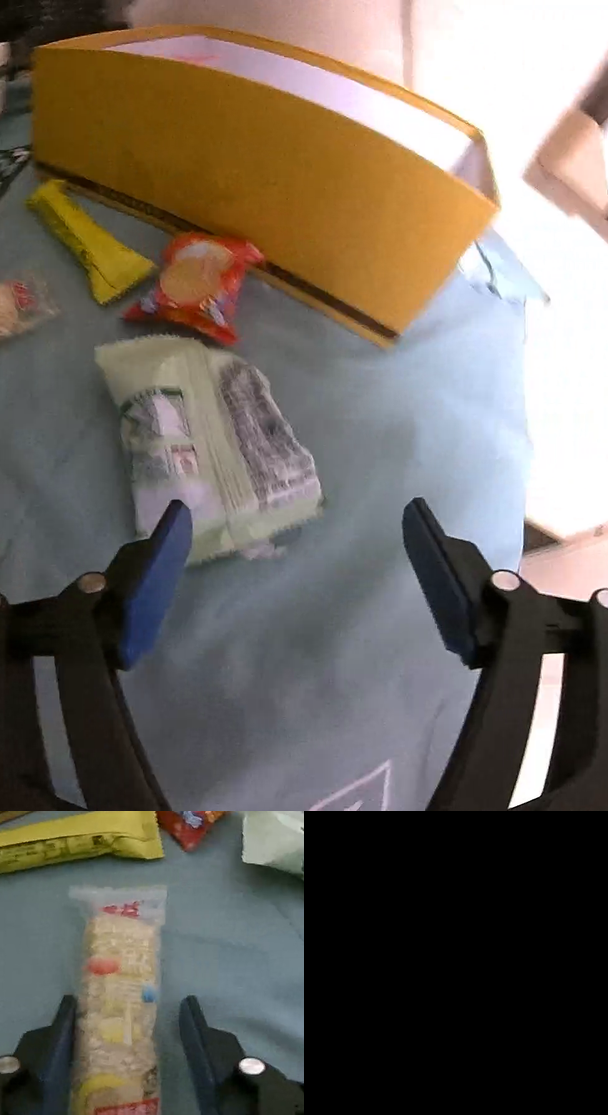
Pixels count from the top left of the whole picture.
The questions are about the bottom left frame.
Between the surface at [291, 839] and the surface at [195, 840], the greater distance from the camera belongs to the surface at [195, 840].
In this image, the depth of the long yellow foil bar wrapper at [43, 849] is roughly 0.147 m.
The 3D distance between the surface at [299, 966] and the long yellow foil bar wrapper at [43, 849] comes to 0.137 m.
